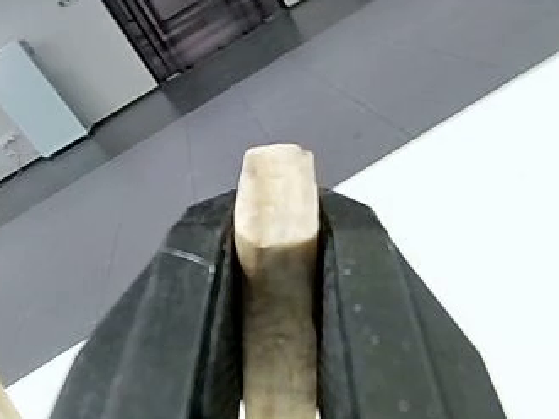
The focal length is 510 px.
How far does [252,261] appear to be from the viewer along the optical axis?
0.08 meters

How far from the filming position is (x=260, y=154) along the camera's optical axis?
0.294 feet

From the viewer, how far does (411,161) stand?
0.44 meters

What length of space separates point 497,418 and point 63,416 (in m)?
0.05

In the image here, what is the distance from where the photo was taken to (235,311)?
76mm

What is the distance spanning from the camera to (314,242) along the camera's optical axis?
0.247 ft

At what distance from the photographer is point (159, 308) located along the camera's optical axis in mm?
64

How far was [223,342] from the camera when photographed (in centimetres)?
6.7

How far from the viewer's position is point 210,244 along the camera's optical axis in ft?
0.24

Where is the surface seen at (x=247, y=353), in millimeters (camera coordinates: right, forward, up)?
(-5, 83, -23)

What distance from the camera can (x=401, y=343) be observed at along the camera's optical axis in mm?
60

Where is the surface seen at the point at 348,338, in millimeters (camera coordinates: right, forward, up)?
(8, 60, -15)

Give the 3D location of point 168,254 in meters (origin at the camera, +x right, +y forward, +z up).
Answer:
(-0.015, 0.071, -0.006)

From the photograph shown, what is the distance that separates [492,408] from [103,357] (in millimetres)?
43
